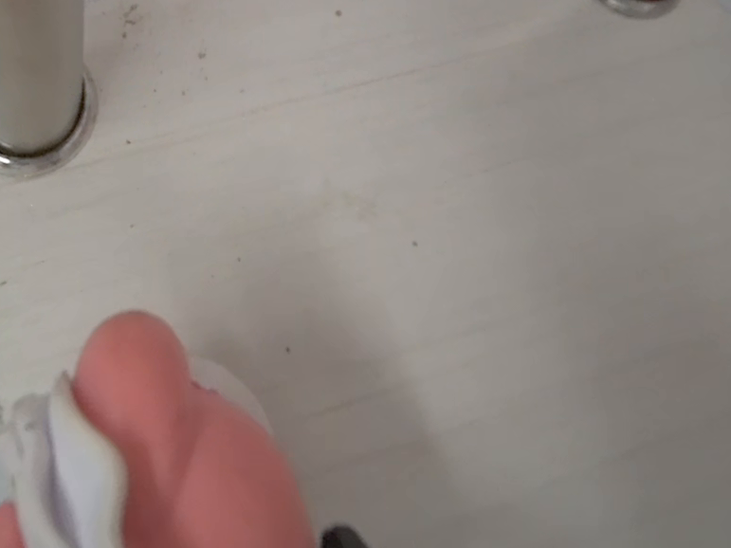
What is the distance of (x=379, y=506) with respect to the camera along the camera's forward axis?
0.137m

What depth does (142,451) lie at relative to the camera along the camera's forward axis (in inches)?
3.04

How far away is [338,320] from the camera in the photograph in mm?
141

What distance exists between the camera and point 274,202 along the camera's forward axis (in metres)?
0.140

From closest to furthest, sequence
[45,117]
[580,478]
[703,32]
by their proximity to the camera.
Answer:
[45,117] → [580,478] → [703,32]

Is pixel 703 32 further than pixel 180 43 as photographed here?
Yes

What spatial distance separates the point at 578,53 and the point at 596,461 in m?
0.089

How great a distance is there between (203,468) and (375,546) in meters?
0.063

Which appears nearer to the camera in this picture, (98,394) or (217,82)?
(98,394)

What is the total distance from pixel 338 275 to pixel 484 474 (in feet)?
0.152

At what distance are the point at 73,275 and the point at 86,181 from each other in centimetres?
1.9

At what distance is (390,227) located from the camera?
15.0 centimetres

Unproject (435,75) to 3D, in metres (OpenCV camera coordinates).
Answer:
(0.015, -0.045, 0.163)

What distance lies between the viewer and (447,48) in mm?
166

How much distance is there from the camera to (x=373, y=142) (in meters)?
0.153

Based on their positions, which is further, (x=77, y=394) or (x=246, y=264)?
(x=246, y=264)

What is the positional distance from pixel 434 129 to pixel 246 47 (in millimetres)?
47

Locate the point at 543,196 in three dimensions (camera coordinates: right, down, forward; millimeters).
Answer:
(38, -18, 167)

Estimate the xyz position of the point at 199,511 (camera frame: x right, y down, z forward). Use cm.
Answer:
(-2.1, 2.7, 7.9)

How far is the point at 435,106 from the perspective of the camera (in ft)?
0.528

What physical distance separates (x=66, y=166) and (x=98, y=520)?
0.250 feet

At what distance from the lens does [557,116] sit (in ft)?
0.567

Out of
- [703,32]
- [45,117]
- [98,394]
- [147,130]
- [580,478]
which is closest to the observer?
[98,394]
